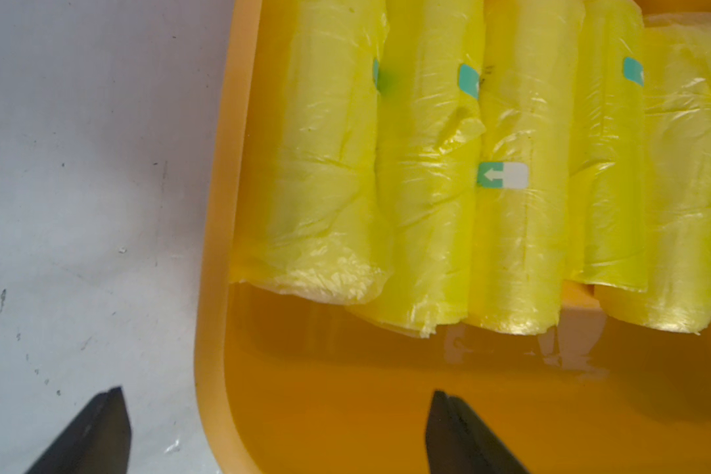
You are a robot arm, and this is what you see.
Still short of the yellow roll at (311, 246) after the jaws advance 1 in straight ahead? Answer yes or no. yes
